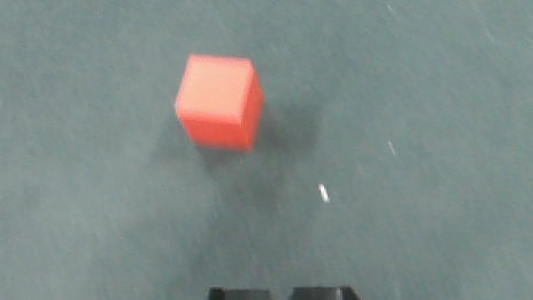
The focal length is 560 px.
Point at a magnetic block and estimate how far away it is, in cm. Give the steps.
Pixel: (220, 100)
Edges: (215, 146), (224, 57)
Size in pixels = sqrt((224 - 215)**2 + (146 - 57)**2) = 89 px
Physical size ~ 4.8 cm
Distance = focal length * physical size / size in pixels = 560 * 4.8 / 89 = 30.2 cm
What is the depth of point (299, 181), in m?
0.299
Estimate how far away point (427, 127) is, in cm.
30.5
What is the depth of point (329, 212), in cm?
29.0
